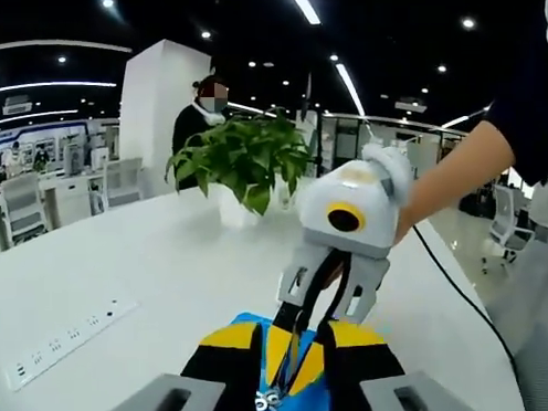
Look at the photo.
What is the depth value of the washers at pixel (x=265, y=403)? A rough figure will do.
The depth of the washers at pixel (x=265, y=403) is 16 centimetres.
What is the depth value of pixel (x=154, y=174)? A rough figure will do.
The depth of pixel (x=154, y=174) is 281 centimetres.
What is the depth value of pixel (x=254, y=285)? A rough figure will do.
The depth of pixel (x=254, y=285) is 39 centimetres.
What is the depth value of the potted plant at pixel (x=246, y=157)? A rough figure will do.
The depth of the potted plant at pixel (x=246, y=157) is 54 centimetres.
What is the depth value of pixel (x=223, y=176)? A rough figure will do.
The depth of pixel (x=223, y=176) is 54 centimetres.
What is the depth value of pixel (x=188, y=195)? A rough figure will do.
The depth of pixel (x=188, y=195) is 108 centimetres.
